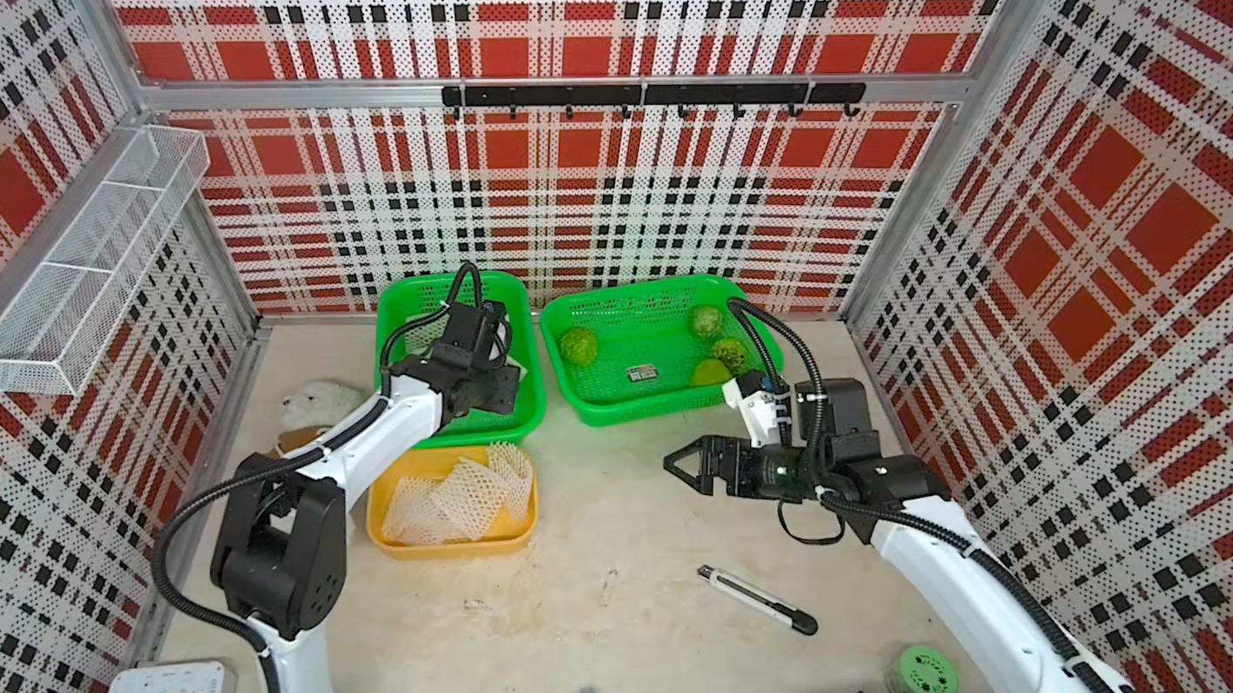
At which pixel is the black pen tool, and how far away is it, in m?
(777, 607), 0.868 m
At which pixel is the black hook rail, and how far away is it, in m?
(846, 95), 0.900 m
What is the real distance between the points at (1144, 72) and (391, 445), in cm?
89.1
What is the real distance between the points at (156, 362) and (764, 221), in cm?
103.4
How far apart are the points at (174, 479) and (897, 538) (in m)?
1.002
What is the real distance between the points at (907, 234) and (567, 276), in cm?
59.0
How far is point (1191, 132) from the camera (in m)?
0.637
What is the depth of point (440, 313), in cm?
74.2
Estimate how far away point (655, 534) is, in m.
0.948
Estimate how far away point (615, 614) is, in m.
0.872
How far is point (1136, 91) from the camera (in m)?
0.696
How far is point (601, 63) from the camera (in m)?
0.902
